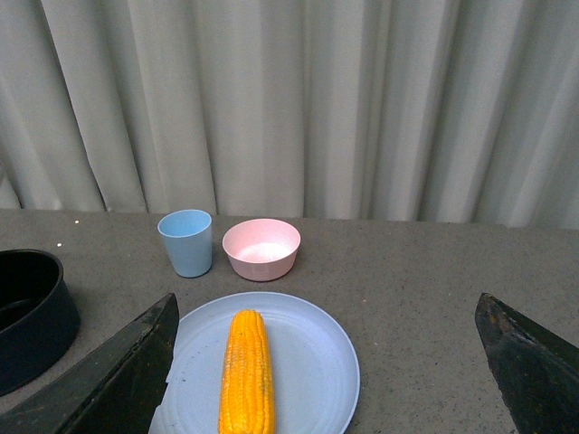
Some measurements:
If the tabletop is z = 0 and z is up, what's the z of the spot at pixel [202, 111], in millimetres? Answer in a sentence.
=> It's 203mm up.
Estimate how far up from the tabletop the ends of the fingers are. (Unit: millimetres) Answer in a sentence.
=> The drop is 280mm.
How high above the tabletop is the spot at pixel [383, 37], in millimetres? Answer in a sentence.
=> Its height is 316mm.
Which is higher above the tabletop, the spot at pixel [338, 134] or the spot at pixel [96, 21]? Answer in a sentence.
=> It's the spot at pixel [96, 21].
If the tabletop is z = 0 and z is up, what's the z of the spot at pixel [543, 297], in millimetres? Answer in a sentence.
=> Its height is 0mm.
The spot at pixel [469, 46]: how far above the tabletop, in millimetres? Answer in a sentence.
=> It's 304mm up.
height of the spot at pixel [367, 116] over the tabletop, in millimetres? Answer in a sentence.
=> Its height is 195mm.
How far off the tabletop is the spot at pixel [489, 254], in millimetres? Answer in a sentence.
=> Its height is 0mm.
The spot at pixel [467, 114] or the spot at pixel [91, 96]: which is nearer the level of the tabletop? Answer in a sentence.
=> The spot at pixel [467, 114] is lower.
